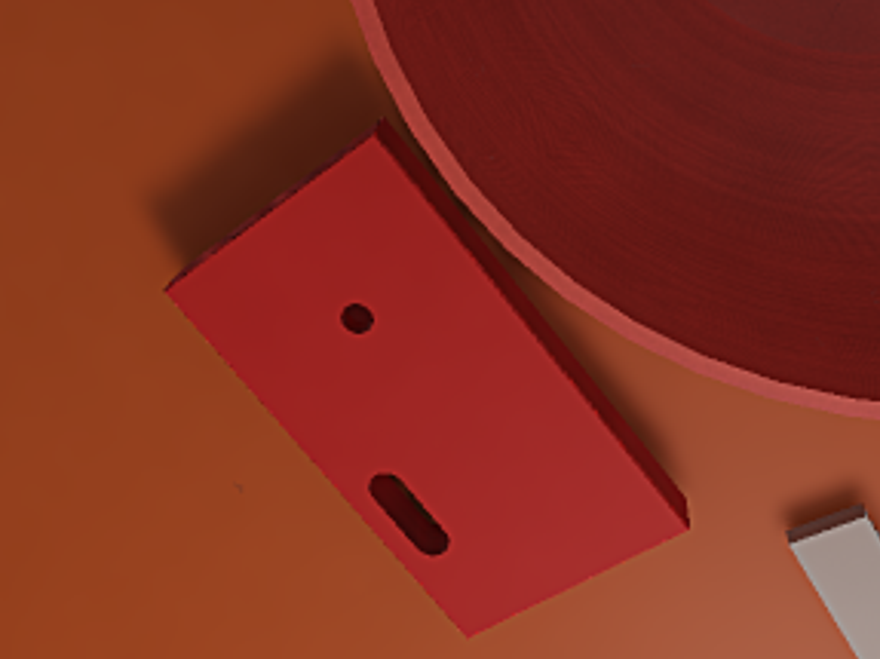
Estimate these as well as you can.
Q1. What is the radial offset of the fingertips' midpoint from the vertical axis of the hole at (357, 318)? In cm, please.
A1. 4.7 centimeters

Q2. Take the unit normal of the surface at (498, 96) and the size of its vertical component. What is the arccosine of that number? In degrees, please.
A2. 68°

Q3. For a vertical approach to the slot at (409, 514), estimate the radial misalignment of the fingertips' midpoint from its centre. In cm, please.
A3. 7.5 centimeters

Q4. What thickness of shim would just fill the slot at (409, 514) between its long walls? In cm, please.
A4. 0.9 centimeters

